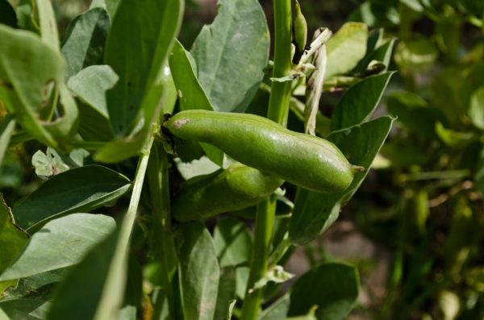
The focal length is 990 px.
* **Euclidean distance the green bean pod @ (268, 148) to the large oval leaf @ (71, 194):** 11.3 cm
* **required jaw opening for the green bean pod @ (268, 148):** 2.3 cm
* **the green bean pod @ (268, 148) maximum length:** 9.3 cm
